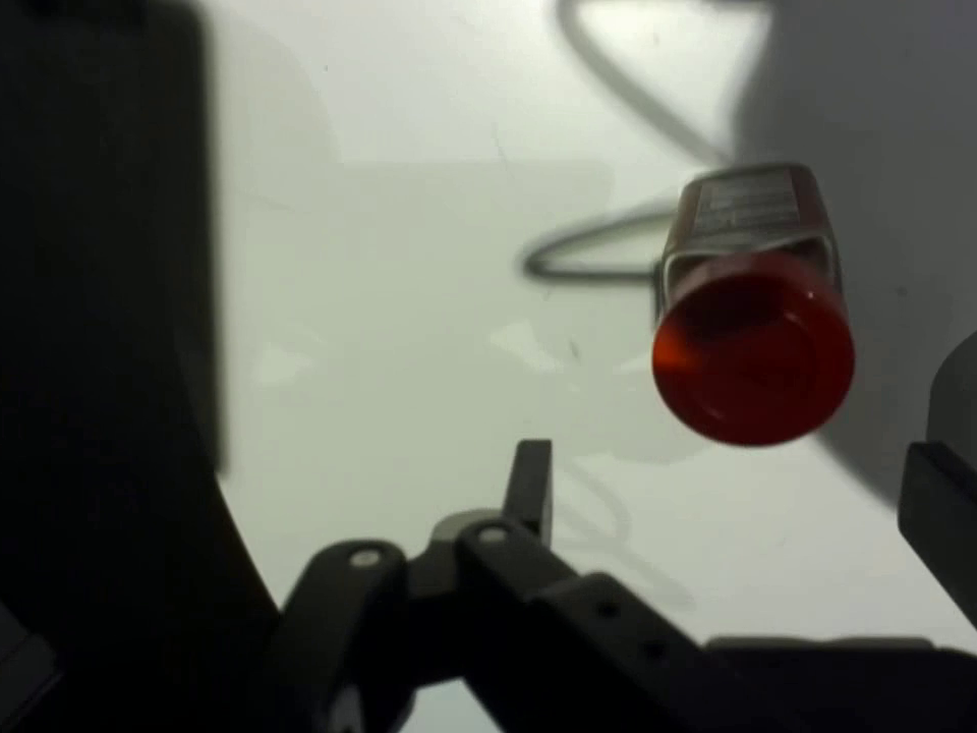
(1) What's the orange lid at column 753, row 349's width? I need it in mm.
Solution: 42
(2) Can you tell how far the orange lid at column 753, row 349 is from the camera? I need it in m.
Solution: 0.159
